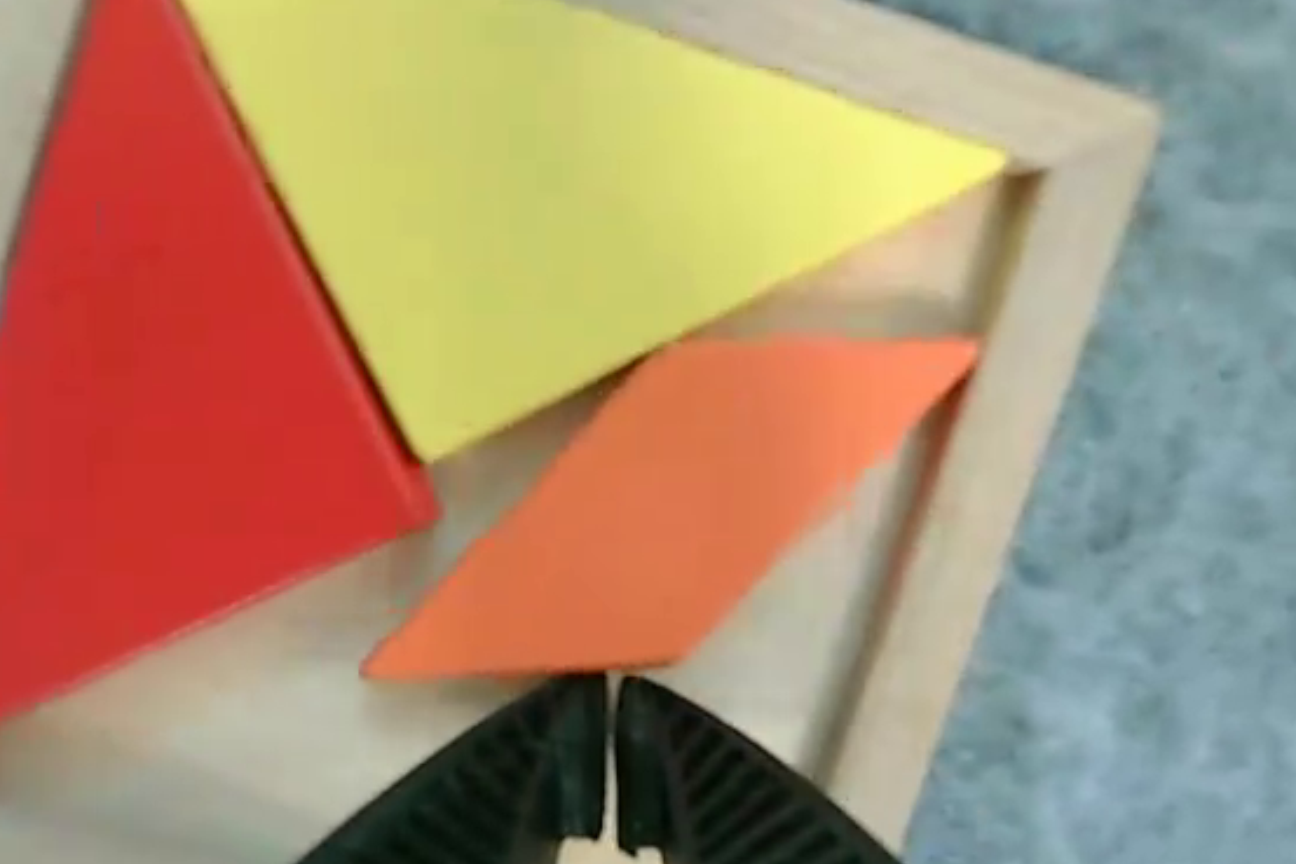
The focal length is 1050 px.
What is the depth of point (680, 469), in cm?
11.0
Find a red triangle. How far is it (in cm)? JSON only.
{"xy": [144, 410], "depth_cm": 10.9}
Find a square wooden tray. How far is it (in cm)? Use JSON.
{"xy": [1074, 293], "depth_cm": 11.1}
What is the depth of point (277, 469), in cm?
10.9
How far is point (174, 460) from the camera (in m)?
0.109
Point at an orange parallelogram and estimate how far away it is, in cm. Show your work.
Pixel: (683, 502)
Edges: (584, 427), (752, 587)
Size in pixels = sqrt((752 - 584)**2 + (587 - 427)**2) = 232 px
Real size ~ 2.4 cm
Distance from the camera = focal length * real size / size in pixels = 1050 * 2.4 / 232 = 10.9 cm
